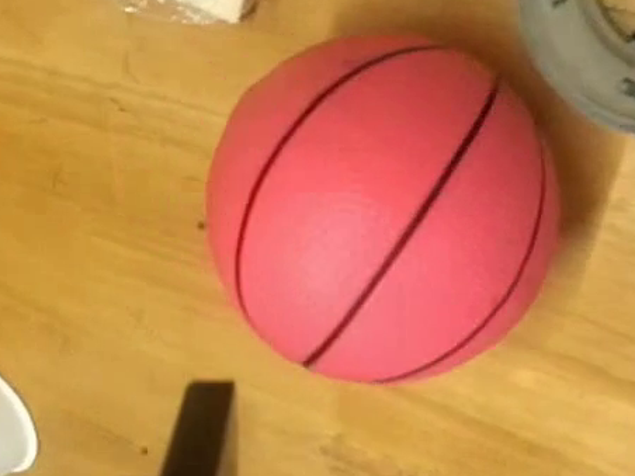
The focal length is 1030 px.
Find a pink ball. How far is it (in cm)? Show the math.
Pixel: (381, 202)
Endpoints: (207, 209), (557, 209)
Size in the image = 557 - 207 = 350 px
True size ~ 11.3 cm
Distance from the camera = focal length * true size / size in the image = 1030 * 11.3 / 350 = 33.3 cm
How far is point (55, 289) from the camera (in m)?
0.574
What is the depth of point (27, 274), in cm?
58.1
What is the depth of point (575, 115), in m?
0.368
